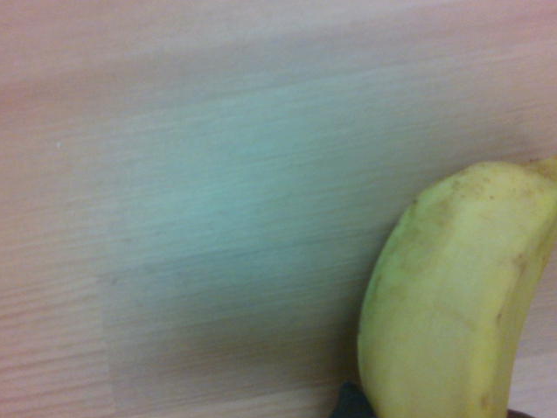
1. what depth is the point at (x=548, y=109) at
roughly 6.5 inches
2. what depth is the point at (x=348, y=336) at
roughly 6.6 inches
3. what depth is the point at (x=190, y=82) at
roughly 6.6 inches
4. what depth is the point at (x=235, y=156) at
roughly 6.6 inches
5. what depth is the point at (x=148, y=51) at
roughly 6.6 inches
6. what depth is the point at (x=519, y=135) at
roughly 6.6 inches
